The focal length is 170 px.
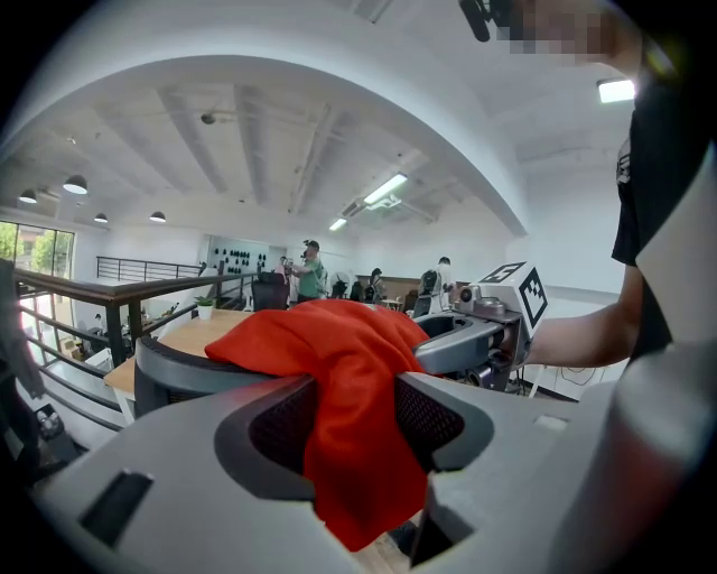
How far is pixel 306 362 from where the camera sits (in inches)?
4.29

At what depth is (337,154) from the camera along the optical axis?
2809 millimetres

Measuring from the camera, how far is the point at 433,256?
12.135 feet

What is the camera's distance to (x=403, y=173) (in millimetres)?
2604

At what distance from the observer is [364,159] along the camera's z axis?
2872mm

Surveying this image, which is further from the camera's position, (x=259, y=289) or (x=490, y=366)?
(x=259, y=289)

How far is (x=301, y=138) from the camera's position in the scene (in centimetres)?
246.6

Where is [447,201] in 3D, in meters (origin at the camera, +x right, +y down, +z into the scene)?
(1.976, -1.961, 3.255)

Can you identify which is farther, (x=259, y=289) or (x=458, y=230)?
(x=458, y=230)

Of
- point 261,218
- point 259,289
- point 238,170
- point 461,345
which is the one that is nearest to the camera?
point 461,345

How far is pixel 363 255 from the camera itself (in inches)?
241.84

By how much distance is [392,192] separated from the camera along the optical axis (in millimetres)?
3290

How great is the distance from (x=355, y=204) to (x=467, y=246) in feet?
8.497

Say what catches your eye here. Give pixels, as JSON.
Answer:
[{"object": "red cloth", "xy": [337, 371]}]

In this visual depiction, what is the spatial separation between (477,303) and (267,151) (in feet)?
14.947

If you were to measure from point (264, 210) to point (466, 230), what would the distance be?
6154 millimetres

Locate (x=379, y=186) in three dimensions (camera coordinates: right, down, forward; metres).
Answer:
(0.386, -1.901, 2.832)

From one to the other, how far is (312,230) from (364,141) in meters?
3.917
